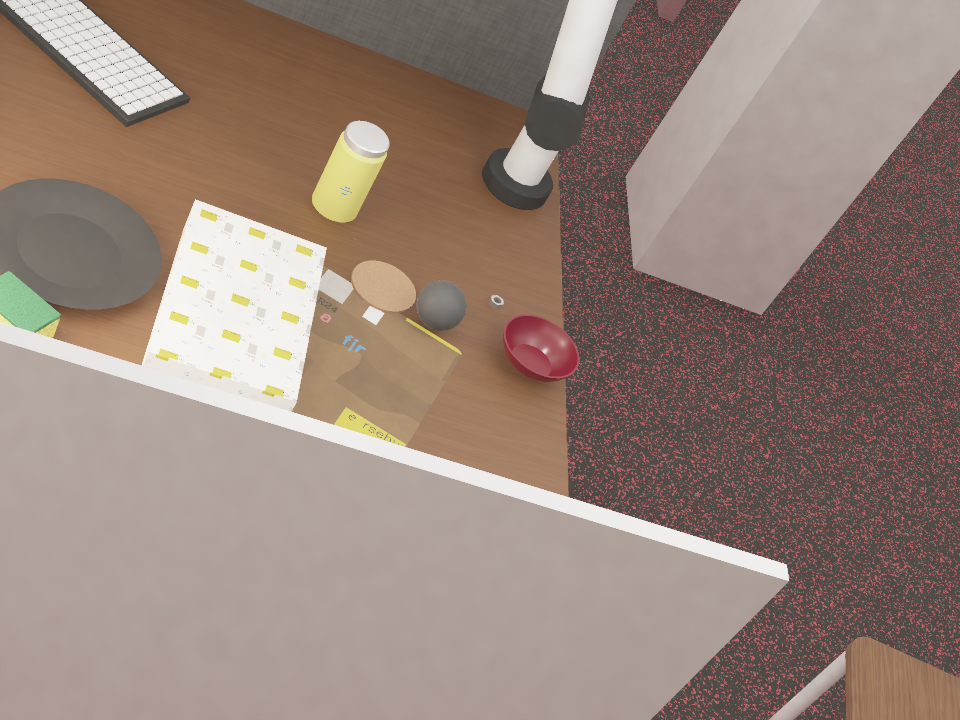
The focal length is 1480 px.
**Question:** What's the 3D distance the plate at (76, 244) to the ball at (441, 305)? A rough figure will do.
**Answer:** Around 50 centimeters, point to point.

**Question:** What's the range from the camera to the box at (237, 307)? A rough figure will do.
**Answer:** Roughly 190 centimeters from the viewpoint.

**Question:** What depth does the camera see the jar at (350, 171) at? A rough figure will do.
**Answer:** Its depth is about 211 centimeters.

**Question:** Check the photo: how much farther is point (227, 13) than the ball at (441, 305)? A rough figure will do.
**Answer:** Estimated 35 centimeters.

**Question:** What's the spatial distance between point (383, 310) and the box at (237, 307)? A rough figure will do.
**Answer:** Roughly 27 centimeters.

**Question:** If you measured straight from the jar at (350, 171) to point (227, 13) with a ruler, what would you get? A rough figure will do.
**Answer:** roughly 48 centimeters

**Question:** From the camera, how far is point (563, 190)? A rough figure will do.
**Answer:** Around 379 centimeters.

